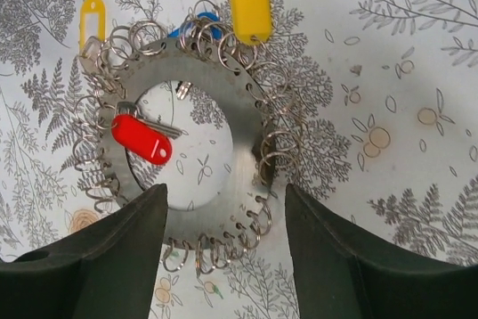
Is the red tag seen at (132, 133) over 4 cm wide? Nope
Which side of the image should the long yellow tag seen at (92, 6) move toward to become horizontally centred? Right
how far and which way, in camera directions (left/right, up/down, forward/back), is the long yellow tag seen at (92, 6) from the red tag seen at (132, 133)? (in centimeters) Left by 3.3 cm, then up by 9.3 cm, then forward by 1.2 cm
